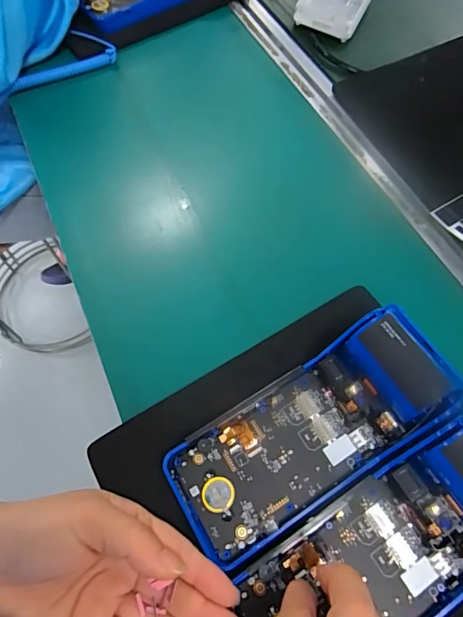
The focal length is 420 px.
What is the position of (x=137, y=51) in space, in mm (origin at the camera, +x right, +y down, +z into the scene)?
(-113, -313, 508)

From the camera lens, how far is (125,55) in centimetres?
50.5

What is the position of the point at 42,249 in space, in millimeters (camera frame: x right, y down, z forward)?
(-538, -170, 1215)

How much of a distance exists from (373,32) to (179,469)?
583 mm

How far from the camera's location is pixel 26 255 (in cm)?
119.3

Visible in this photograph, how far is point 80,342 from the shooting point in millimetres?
1070

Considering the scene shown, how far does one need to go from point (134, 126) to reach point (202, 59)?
120mm

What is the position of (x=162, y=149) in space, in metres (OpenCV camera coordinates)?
(-0.092, -0.215, 0.565)

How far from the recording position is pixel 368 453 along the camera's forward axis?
10.94 inches

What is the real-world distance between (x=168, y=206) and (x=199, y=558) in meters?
0.46

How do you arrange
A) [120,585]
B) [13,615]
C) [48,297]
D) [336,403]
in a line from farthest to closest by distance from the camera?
[48,297]
[336,403]
[120,585]
[13,615]

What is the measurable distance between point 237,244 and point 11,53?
0.34 metres

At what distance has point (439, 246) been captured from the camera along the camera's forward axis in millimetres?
371

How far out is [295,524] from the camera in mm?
255

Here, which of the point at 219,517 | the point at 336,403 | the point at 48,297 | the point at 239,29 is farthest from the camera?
the point at 48,297

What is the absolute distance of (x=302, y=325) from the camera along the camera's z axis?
1.095ft

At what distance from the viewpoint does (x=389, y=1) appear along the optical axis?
0.56 m

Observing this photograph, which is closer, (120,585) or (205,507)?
(120,585)

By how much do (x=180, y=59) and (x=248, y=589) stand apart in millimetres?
550

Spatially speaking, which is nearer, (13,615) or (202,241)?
(13,615)

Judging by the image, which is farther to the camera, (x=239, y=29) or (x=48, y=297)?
(x=48, y=297)

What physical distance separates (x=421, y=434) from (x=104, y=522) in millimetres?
190

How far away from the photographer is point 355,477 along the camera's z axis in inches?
10.44
